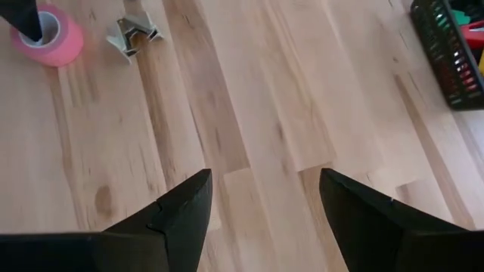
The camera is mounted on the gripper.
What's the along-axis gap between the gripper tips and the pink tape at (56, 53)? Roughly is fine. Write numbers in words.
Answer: seventeen centimetres
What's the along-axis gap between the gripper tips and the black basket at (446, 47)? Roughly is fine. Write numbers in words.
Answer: sixteen centimetres
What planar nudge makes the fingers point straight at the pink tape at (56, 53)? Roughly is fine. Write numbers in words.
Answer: left: twenty-one centimetres, then up: five centimetres
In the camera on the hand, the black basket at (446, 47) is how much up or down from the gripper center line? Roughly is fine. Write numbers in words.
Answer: up: five centimetres
